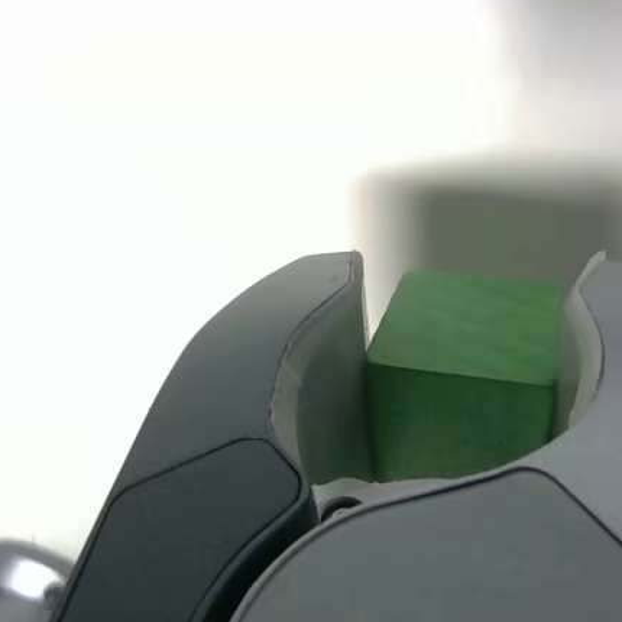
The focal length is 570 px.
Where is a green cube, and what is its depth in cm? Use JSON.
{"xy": [462, 353], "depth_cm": 11.8}
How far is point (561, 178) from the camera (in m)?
0.167
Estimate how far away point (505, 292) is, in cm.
13.3
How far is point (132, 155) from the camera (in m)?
0.198
